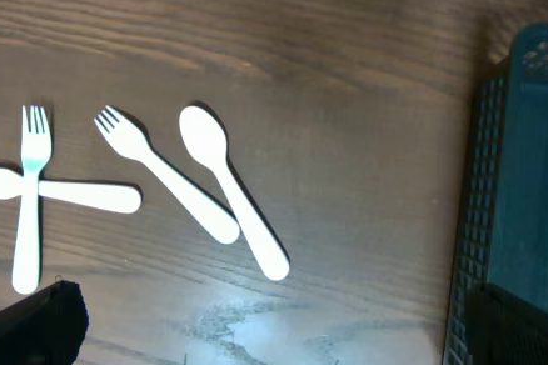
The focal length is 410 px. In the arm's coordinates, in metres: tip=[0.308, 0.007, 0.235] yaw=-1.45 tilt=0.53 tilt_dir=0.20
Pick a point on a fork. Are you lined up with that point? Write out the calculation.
Fork: pixel (128, 140)
Where the gripper would land: (279, 221)
Error right in the image ≈ -0.129 m
Error up in the image ≈ 0.067 m
Image right, in the arm's axes = (cos(yaw), sin(yaw)) = (cos(-1.45), sin(-1.45)) = (0.121, -0.993)
Image up, in the arm's axes = (-sin(yaw), cos(yaw)) = (0.993, 0.121)
Move = error right × image right + error up × image up = -0.129 × (0.121, -0.993) + 0.067 × (0.993, 0.121) = (0.051, 0.136) m
New position = tip + move = (0.308, 0.007) + (0.051, 0.136) = (0.359, 0.143) m
Length of the move = √(0.051² + 0.136²) = 0.145 m
Lined up (within 0.02 m)? 0.145 ≥ 0.02, so no
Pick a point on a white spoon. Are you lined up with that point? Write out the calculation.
White spoon: pixel (203, 134)
Where the gripper would land: (279, 221)
Error right in the image ≈ -0.065 m
Error up in the image ≈ 0.072 m
Image right, in the arm's axes = (cos(yaw), sin(yaw)) = (cos(-1.45), sin(-1.45)) = (0.121, -0.993)
Image up, in the arm's axes = (-sin(yaw), cos(yaw)) = (0.993, 0.121)
Move = error right × image right + error up × image up = -0.065 × (0.121, -0.993) + 0.072 × (0.993, 0.121) = (0.064, 0.073) m
New position = tip + move = (0.308, 0.007) + (0.064, 0.073) = (0.372, 0.080) m
Length of the move = √(0.064² + 0.073²) = 0.097 m
Lined up (within 0.02 m)? 0.097 ≥ 0.02, so no
